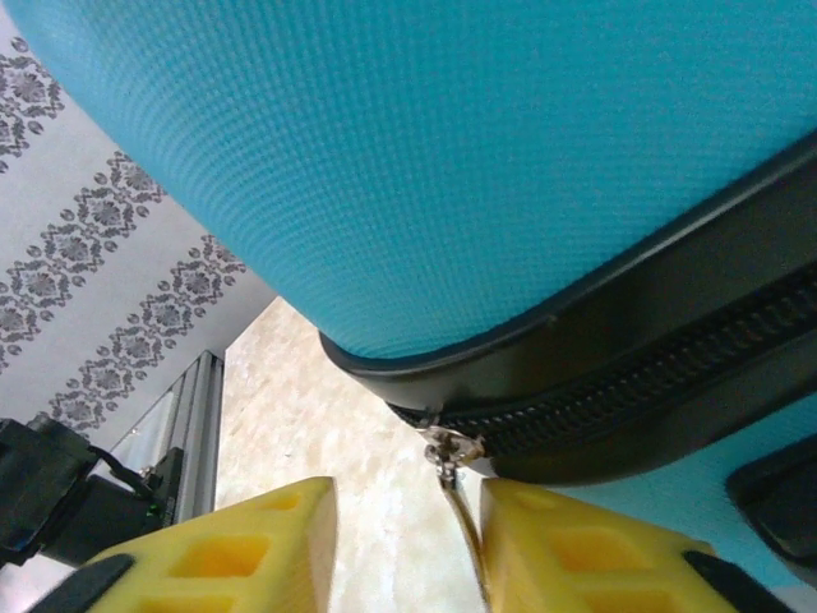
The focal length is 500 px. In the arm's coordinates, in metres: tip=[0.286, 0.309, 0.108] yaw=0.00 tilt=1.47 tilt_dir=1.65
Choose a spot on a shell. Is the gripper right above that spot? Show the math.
Shell: pixel (447, 153)
Where the gripper would land: below the image
Gap right in the image ≈ 0.045 m
Gap up in the image ≈ -0.007 m (measured in the arm's xy plane; from this camera angle, the point appears above the landing spot)
Image right, in the arm's axes = (cos(yaw), sin(yaw)) = (cos(0.00), sin(0.00)) = (1.000, 0.000)
Image up, in the arm's axes = (-sin(yaw), cos(yaw)) = (0.000, 1.000)
Move = gap right · image right + gap up · image up = 0.045 · (1.000, 0.000) + (-0.007) · (0.000, 1.000) = (0.045, -0.007) m
Goal = tip + move = (0.286, 0.309) + (0.045, -0.007) = (0.331, 0.302) m
Distance to move = √(0.045² + (-0.007)²) = 0.046 m
Lined up (within 0.02 m)? 0.046 ≥ 0.02, so no
